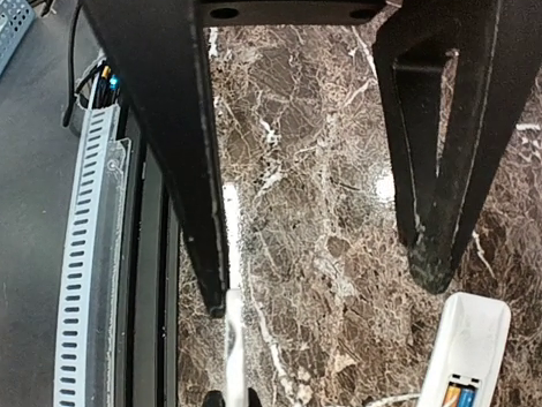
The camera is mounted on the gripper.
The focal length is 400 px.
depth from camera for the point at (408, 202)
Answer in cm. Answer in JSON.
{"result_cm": 9.8}

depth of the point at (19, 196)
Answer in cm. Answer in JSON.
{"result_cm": 39.2}

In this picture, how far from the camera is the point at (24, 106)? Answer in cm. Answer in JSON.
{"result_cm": 45.8}

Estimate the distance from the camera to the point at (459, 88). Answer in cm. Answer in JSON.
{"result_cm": 7.1}

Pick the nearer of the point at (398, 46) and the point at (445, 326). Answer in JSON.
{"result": "point at (398, 46)"}

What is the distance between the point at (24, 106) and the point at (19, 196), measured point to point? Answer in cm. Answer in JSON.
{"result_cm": 15.0}

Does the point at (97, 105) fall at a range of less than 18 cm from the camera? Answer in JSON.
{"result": false}

